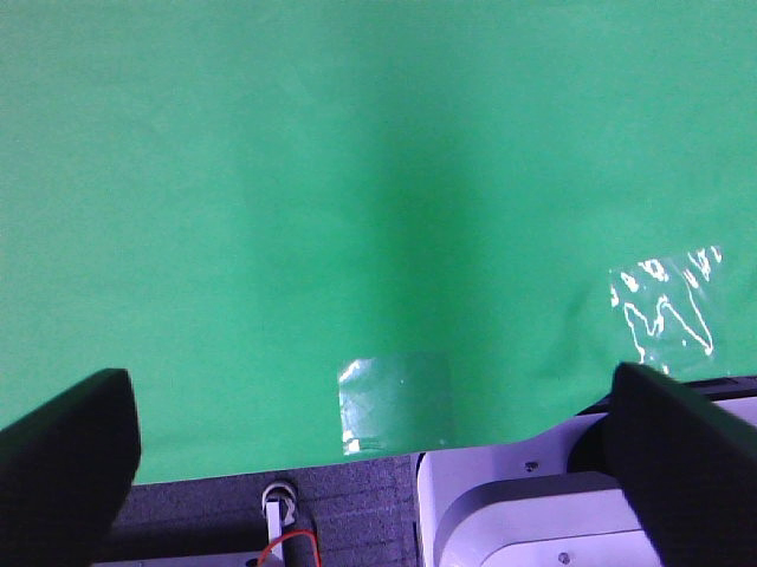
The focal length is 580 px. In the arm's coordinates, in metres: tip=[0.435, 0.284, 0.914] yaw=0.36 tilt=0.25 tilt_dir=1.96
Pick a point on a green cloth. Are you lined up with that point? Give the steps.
Green cloth: at (258, 195)
Spot straight below the gripper: (371, 273)
Offset right in the picture ≈ -0.061 m
Offset up in the picture ≈ 0.041 m
Picture right, in the arm's axes = (cos(yaw), sin(yaw)) = (cos(0.36), sin(0.36)) = (0.936, 0.352)
Picture up, in the arm's axes = (-sin(yaw), cos(yaw)) = (-0.352, 0.936)
Move = offset right × picture right + offset up × picture up = -0.061 × (0.936, 0.352) + 0.041 × (-0.352, 0.936) = (-0.072, 0.017) m
Target = tip + move = (0.435, 0.284) + (-0.072, 0.017) = (0.363, 0.301) m
Length of the move = √((-0.072)² + 0.017²) = 0.074 m
Lined up (within 0.02 m)? 0.074 ≥ 0.02, so no
